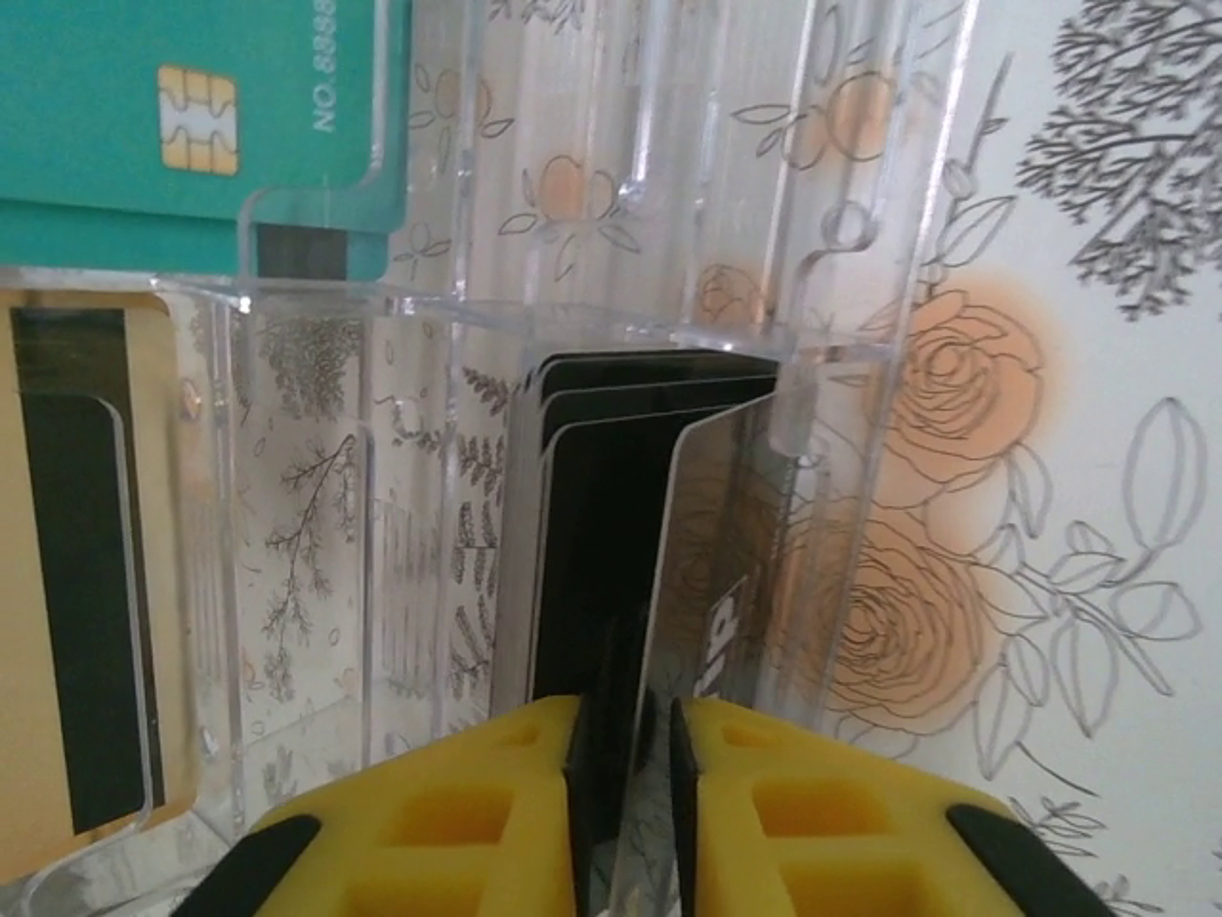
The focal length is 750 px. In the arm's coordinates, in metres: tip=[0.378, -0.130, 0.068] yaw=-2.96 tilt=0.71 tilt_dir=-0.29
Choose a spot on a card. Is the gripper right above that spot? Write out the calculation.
Card: at (86, 358)
Where the gripper would land: (658, 713)
Error right in the picture ~ -0.067 m
Error up in the picture ~ 0.049 m
Picture right, in the arm's axes = (cos(yaw), sin(yaw)) = (cos(-2.96), sin(-2.96)) = (-0.984, -0.181)
Picture up, in the arm's axes = (-sin(yaw), cos(yaw)) = (0.181, -0.984)
Move = error right * picture right + error up * picture up = -0.067 * (-0.984, -0.181) + 0.049 * (0.181, -0.984) = (0.075, -0.036) m
Goal = tip + move = (0.378, -0.130) + (0.075, -0.036) = (0.453, -0.166) m
Distance to move = sqrt(0.075**2 + (-0.036)**2) = 0.083 m
Lined up (within 0.02 m)? 0.083 >= 0.02, so no
